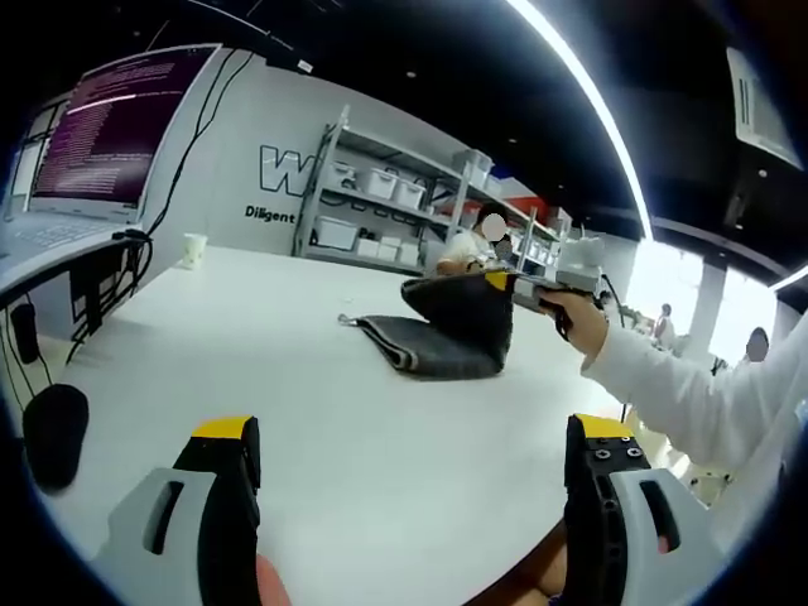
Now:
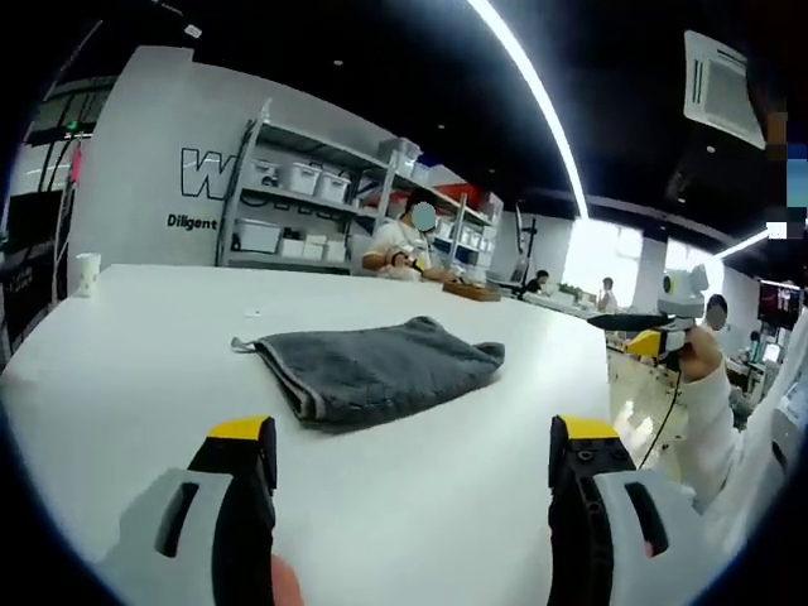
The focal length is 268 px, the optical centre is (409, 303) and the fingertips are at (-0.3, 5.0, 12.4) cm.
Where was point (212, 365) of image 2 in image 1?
[318, 335]
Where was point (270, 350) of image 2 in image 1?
[372, 325]
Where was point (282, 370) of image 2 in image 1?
[383, 338]
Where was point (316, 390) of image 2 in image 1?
[413, 350]
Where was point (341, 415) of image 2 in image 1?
[429, 369]
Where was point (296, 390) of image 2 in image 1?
[395, 350]
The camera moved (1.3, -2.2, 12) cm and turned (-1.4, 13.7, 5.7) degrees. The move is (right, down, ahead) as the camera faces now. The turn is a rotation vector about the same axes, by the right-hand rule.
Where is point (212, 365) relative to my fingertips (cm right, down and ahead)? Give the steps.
In image 1: (318, 335)
Lens distortion: too large to triangulate
Depth by eye: about 25.0 cm
Right of the camera: about -23.4 cm
Down from the camera: about 7.3 cm
Offset = (right, down, depth) - fingertips = (-23.4, 7.3, 25.0) - (-0.3, 5.0, 12.4) = (-23.1, 2.3, 12.6) cm
Between the fingers? no
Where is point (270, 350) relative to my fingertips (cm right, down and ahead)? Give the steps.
In image 1: (372, 325)
Lens distortion: too large to triangulate
Depth by eye: about 29.2 cm
Right of the camera: about -16.8 cm
Down from the camera: about 5.6 cm
Offset = (right, down, depth) - fingertips = (-16.8, 5.6, 29.2) - (-0.3, 5.0, 12.4) = (-16.5, 0.6, 16.8) cm
Between the fingers? no
